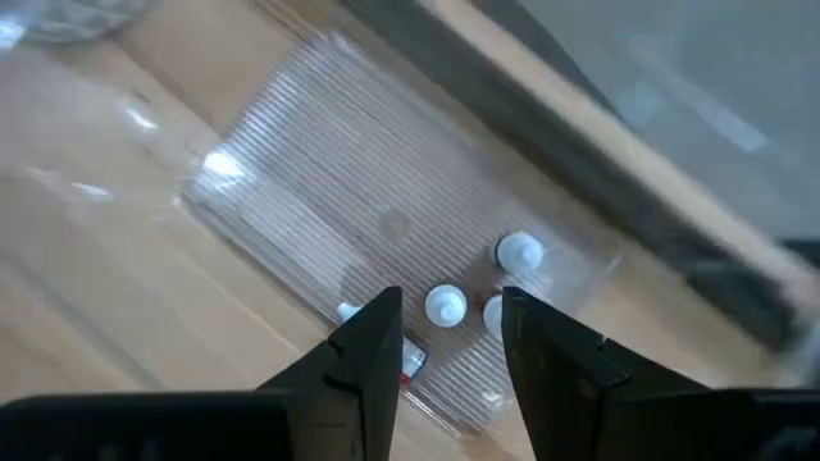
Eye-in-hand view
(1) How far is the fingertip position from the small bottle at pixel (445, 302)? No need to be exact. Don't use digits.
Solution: Ten centimetres
